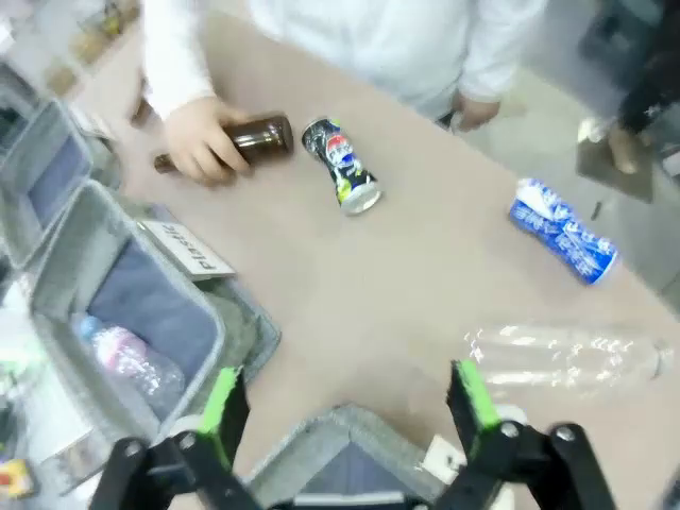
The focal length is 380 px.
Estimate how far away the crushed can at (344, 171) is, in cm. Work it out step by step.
Real size: about 12.0 cm
Opposite edges: (314, 121), (368, 209)
Size in pixels = sqrt((368 - 314)^2 + (209 - 121)^2) = 103 px
Depth = focal length * real size / size in pixels = 380 * 12.0 / 103 = 44.3 cm
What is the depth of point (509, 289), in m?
0.382
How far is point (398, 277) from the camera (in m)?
0.408
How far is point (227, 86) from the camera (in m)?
0.529
